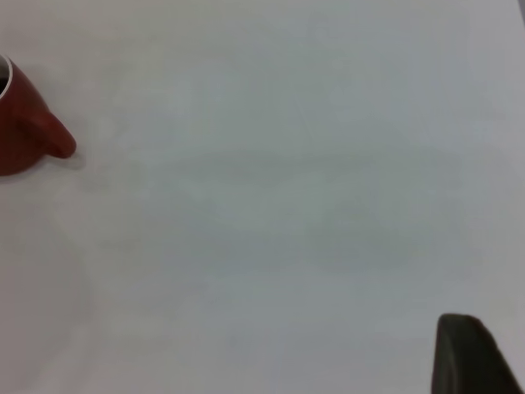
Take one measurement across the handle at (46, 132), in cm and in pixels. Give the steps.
Physical size ≈ 2.3 cm
Opposite edges: (39, 140), (59, 121)
Size in the image = √((59 - 39)² + (140 - 121)²) = 28 px
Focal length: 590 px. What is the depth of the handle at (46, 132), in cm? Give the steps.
Distance = focal length · physical size / size in the image = 590 · 2.3 / 28 = 48.5 cm
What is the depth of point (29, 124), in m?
0.490
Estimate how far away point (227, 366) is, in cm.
46.5
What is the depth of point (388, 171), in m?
0.555
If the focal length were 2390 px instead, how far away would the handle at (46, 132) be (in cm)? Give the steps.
Distance = focal length · physical size / size in the image = 2390 · 2.3 / 28 = 196.3 cm
